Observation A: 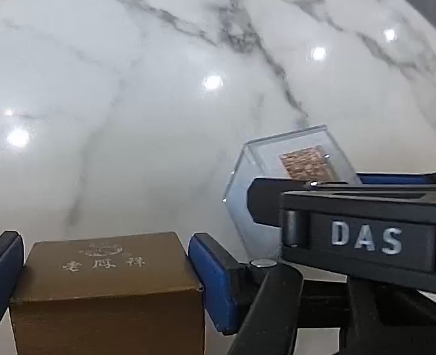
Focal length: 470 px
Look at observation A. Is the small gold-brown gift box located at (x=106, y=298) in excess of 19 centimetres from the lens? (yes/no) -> no
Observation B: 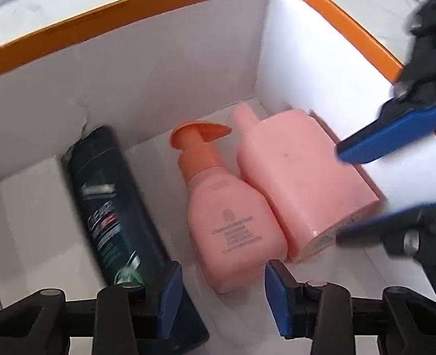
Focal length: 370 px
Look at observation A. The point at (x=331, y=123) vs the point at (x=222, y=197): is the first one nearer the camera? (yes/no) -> no
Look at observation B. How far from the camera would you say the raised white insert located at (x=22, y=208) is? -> Approximately 18.6 centimetres.
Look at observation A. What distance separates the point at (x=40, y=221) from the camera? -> I'd say 20.9 centimetres.
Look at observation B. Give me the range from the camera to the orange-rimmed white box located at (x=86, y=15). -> 14.8 centimetres, roughly.
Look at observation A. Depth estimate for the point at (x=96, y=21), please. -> I'd estimate 29.5 centimetres.
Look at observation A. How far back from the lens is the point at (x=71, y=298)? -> Estimated at 10.7 centimetres.
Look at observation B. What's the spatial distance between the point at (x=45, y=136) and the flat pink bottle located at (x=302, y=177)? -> Roughly 14.2 centimetres in a straight line.
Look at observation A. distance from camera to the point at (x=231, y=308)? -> It's about 10.3 centimetres away.
